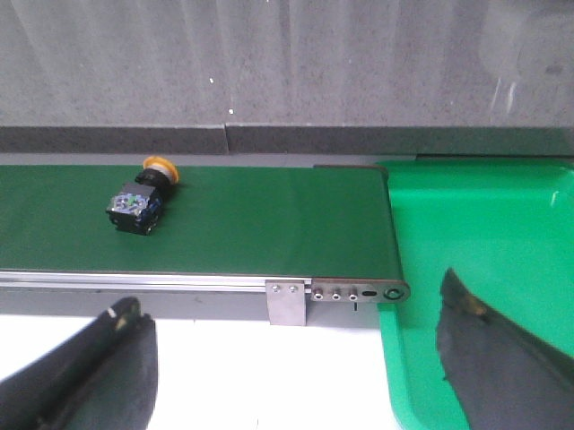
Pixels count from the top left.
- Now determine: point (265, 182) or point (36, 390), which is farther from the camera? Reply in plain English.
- Between point (265, 182) and point (36, 390), the one lying at greater depth is point (265, 182).
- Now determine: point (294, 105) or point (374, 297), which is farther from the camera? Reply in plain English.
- Between point (294, 105) and point (374, 297), the one lying at greater depth is point (294, 105).
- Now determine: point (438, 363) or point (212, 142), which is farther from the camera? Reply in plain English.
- Between point (438, 363) and point (212, 142), the one lying at greater depth is point (212, 142).
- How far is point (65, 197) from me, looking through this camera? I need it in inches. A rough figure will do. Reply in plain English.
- The depth at point (65, 197) is 18 inches.
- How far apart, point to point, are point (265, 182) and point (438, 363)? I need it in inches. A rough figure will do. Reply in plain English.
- Going straight from point (265, 182) to point (438, 363) covers 9 inches.
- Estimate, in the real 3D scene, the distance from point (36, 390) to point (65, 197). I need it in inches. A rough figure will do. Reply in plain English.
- The estimated distance from point (65, 197) to point (36, 390) is 17 inches.
